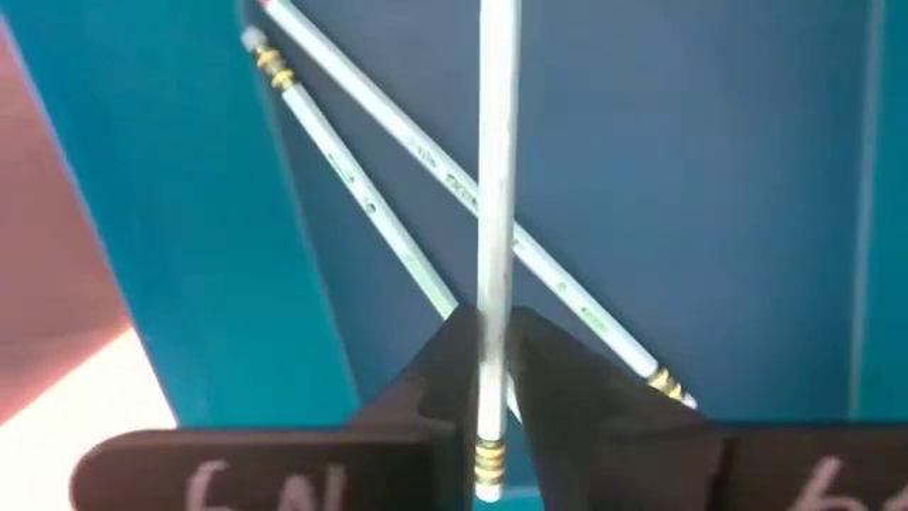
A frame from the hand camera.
claw tip to the blue bin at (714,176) distance	8.0 cm
